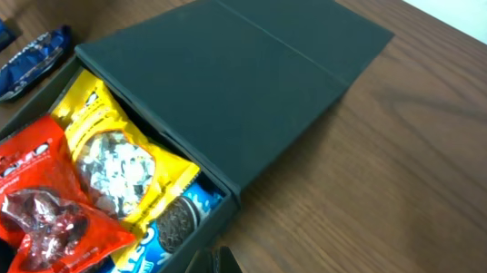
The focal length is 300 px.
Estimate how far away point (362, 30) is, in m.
0.313
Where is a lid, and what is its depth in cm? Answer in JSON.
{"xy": [233, 68], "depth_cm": 28.6}
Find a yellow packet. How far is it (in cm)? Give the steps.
Pixel: (135, 176)
Edges: (82, 187), (136, 127)
Span in pixels = sqrt((136 - 82)^2 + (187 - 127)^2) = 81 px
True span ≈ 7.3 cm
Distance from the camera = focal length * true span / span in pixels = 300 * 7.3 / 81 = 27.0 cm
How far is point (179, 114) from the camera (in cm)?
24.2
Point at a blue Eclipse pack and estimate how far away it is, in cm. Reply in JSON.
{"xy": [21, 73], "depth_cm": 35.3}
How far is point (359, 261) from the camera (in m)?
0.259
